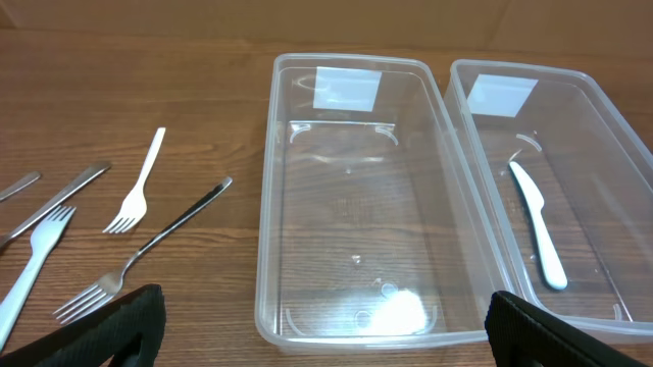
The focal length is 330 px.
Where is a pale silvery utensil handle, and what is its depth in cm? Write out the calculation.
Position in the image: (549, 259)
Edge pixels: (530, 211), (560, 289)
Span in the image = sqrt((560 - 530)**2 + (289 - 211)**2) = 84 px
Real span ~ 9.3 cm
Depth = focal length * real span / span in the image = 330 * 9.3 / 84 = 36.5 cm
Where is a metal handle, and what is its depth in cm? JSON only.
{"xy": [98, 167], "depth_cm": 38.5}
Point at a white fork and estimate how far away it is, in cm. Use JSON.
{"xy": [133, 212], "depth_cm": 35.4}
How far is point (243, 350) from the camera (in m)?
0.28
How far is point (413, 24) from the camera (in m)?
0.57
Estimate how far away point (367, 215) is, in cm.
37.9
